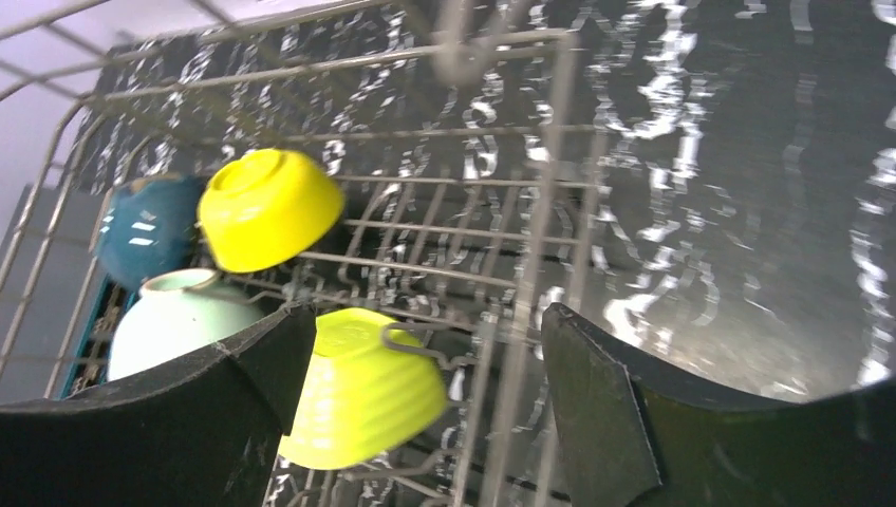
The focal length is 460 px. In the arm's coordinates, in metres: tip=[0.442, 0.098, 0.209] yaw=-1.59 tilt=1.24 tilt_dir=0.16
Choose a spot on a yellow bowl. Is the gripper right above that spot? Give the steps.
Yellow bowl: at (272, 201)
Where the gripper would land: (563, 364)
Gap right in the picture ≈ -0.169 m
Gap up in the picture ≈ 0.113 m
Picture right, in the arm's axes = (cos(yaw), sin(yaw)) = (cos(-1.59), sin(-1.59)) = (-0.019, -1.000)
Picture up, in the arm's axes = (-sin(yaw), cos(yaw)) = (1.000, -0.019)
Move = gap right · picture right + gap up · picture up = -0.169 · (-0.019, -1.000) + 0.113 · (1.000, -0.019) = (0.116, 0.167) m
New position = tip + move = (0.442, 0.098) + (0.116, 0.167) = (0.558, 0.265) m
Distance to move = √(0.116² + 0.167²) = 0.203 m
Lined up (within 0.02 m)? 0.203 ≥ 0.02, so no
